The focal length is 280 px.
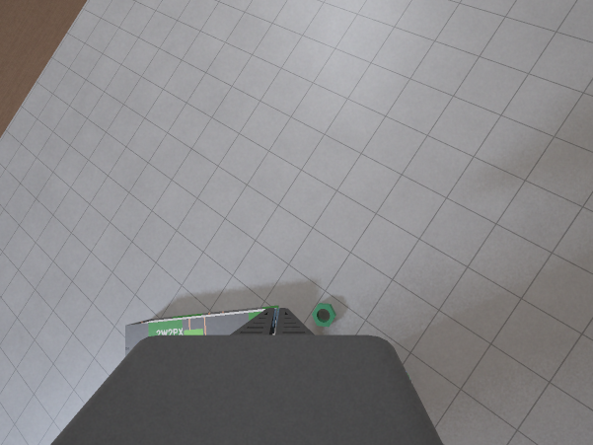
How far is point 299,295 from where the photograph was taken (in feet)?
0.90

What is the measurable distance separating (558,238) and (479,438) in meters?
0.17

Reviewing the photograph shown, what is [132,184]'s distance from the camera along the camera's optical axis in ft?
1.14

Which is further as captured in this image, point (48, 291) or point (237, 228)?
point (48, 291)

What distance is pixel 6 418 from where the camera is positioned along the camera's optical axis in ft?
1.13

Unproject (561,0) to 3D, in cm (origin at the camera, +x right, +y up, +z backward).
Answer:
(24.3, 20.4, -25.5)

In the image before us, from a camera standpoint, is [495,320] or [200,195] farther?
[200,195]

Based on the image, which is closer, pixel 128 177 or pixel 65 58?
pixel 128 177

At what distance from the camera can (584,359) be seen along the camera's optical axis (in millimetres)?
214

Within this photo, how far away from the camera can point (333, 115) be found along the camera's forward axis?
11.56 inches

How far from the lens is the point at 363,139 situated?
0.925 ft

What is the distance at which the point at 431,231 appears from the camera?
0.25 m

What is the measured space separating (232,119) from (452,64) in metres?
0.24

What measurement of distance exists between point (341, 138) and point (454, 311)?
0.19m

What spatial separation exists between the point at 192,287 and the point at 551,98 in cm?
39.0

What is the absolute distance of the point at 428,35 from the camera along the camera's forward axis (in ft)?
0.92

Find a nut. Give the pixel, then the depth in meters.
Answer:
[319, 319], 0.261 meters

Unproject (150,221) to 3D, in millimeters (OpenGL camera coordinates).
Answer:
(-178, 1, -333)
